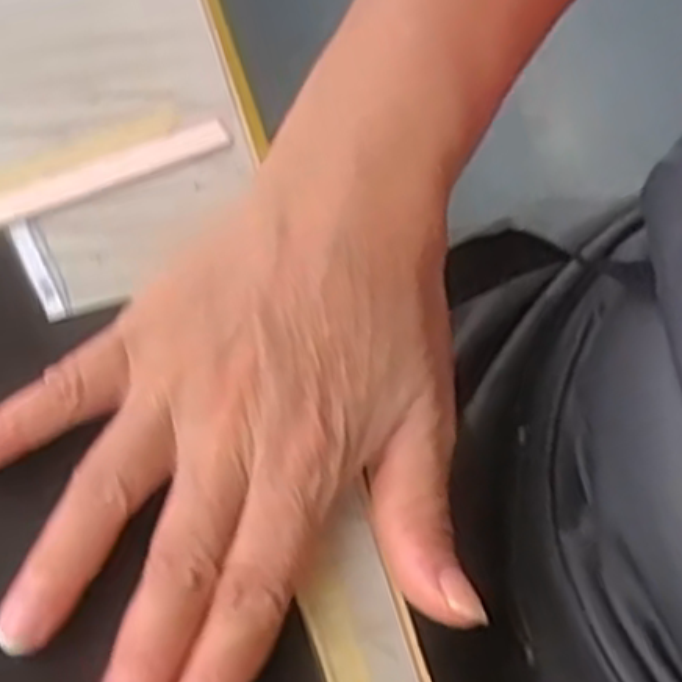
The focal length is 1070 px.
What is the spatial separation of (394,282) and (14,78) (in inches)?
6.29

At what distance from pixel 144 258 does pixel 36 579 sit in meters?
0.113

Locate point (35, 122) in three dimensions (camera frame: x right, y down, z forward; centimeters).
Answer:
(-10.3, -7.3, 36.3)

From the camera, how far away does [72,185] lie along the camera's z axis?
0.352 m

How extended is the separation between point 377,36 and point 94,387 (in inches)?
5.24

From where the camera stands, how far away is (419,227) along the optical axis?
1.032ft

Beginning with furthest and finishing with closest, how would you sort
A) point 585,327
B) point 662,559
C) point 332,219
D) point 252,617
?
point 585,327
point 662,559
point 332,219
point 252,617

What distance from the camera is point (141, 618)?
276 millimetres

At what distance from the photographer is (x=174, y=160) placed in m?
0.363

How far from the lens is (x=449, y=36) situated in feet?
1.091

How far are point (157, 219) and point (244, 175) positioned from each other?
0.035m

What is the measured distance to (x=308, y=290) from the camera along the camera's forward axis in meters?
0.304

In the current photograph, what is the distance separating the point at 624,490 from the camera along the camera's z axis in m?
0.368

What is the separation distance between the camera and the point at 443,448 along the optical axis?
12.26 inches

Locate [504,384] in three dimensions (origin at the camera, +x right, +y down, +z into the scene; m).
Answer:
(0.065, 0.019, 0.455)

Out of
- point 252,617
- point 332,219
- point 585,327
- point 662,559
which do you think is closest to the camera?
point 252,617

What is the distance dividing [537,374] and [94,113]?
0.198 m

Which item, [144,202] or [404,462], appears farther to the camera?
[144,202]

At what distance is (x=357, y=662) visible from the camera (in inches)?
11.68

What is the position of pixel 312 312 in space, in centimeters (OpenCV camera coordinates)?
(-0.9, -0.8, 30.2)

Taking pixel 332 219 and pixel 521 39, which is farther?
pixel 521 39

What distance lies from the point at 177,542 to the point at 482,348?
214 mm

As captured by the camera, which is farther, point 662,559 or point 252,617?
point 662,559
